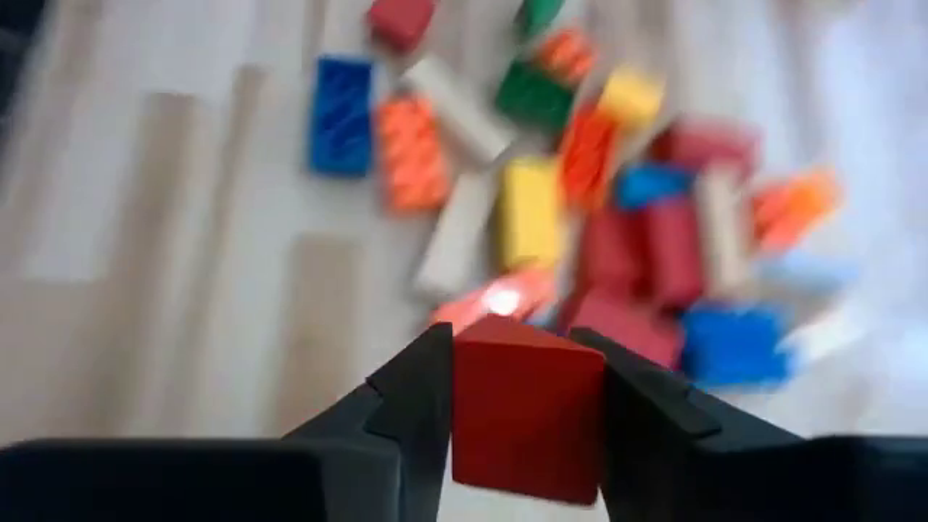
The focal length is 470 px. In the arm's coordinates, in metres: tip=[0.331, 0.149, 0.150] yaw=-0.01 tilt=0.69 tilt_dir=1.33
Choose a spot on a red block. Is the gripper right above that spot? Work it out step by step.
Red block: pixel (525, 406)
Going straight down, the gripper lands at: (517, 344)
Offset right in the image ≈ -0.004 m
Offset up in the image ≈ -0.014 m
Image right, in the arm's axes = (cos(yaw), sin(yaw)) = (cos(-0.01), sin(-0.01)) = (1.000, -0.010)
Image up, in the arm's axes = (-sin(yaw), cos(yaw)) = (0.010, 1.000)
Move = offset right × image right + offset up × image up = -0.004 × (1.000, -0.010) + (-0.014) × (0.010, 1.000) = (-0.004, -0.014) m
New position = tip + move = (0.331, 0.149) + (-0.004, -0.014) = (0.327, 0.135) m
Length of the move = √((-0.004)² + (-0.014)²) = 0.015 m
Lined up (within 0.02 m)? 0.015 < 0.02, so yes
